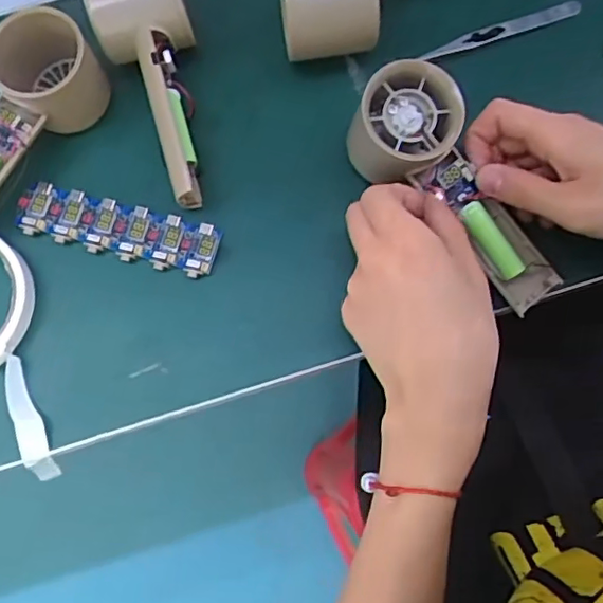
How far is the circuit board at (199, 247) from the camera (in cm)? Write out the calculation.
Opposite edges: (207, 223), (191, 278)
Real span ~ 3.5 cm
Span in the image = sqrt((207 - 191)**2 + (278 - 223)**2) = 57 px
Focal length ~ 620 px
Depth = focal length * real span / span in the image = 620 * 3.5 / 57 = 38.1 cm
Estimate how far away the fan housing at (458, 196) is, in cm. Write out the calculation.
Opposite edges: (386, 80), (534, 305)
Real span ~ 15.7 cm
Span in the image = sqrt((534 - 386)**2 + (305 - 80)**2) = 269 px
Depth = focal length * real span / span in the image = 620 * 15.7 / 269 = 36.2 cm
